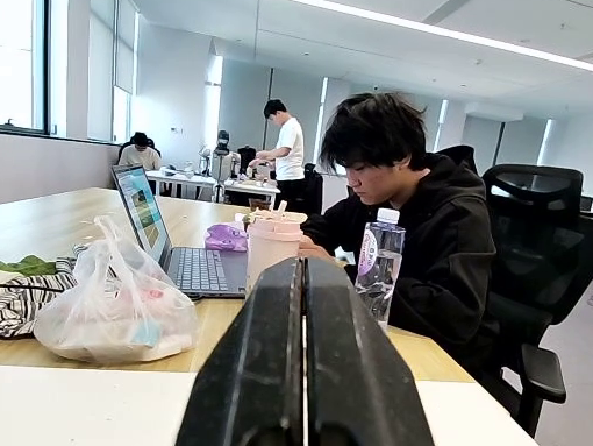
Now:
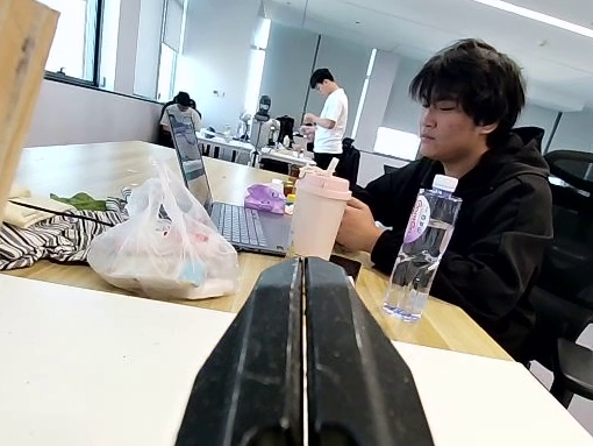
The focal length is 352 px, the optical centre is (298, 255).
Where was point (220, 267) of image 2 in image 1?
[176, 323]
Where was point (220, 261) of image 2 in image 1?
[175, 317]
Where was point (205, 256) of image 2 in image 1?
[158, 314]
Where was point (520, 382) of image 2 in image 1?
[482, 406]
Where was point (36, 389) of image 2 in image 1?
out of view
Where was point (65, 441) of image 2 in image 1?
out of view
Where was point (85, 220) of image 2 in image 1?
[32, 289]
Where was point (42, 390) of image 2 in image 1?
out of view
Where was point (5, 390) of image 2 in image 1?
out of view
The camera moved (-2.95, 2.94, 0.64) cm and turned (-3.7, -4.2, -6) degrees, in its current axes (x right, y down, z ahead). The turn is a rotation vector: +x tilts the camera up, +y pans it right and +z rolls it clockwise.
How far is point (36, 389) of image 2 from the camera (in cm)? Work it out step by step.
Match in image 1: out of view, so can't triangulate
Depth by eye ~ 28.2 cm
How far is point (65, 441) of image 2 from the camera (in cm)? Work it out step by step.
Match in image 1: out of view, so can't triangulate
Depth by eye ~ 24.5 cm
